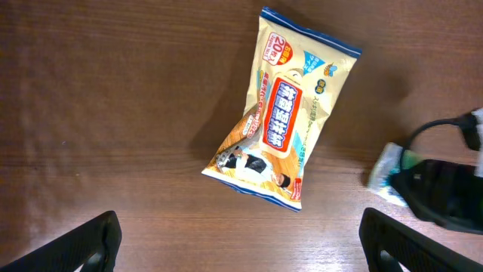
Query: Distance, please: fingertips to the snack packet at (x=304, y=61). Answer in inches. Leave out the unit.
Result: 10.1
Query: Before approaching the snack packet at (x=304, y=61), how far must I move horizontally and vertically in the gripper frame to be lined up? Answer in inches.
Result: 3.0 to the right, then 0.9 up
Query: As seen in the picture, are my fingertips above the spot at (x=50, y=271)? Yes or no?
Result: Yes
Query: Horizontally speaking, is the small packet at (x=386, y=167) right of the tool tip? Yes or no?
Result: Yes
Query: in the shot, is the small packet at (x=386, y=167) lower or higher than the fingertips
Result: Higher
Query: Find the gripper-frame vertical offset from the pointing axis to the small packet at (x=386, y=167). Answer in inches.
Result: 4.6 down
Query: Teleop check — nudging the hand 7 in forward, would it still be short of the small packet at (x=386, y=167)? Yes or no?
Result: Yes
